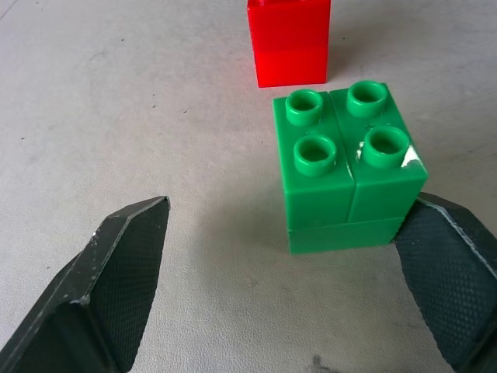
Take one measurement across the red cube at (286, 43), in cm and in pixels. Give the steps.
Actual size ≈ 3.0 cm
Opposite edges: (251, 43), (328, 43)
Size in the image = 328 − 251 = 77 px
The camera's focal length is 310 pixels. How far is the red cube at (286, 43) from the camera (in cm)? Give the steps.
Depth = focal length × actual size ÷ size in the image = 310 × 3.0 ÷ 77 = 12.1 cm
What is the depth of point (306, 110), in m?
0.079
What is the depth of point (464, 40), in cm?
13.7
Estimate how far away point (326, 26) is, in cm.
11.6
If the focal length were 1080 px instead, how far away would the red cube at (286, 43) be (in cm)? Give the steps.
Depth = focal length × actual size ÷ size in the image = 1080 × 3.0 ÷ 77 = 42.1 cm
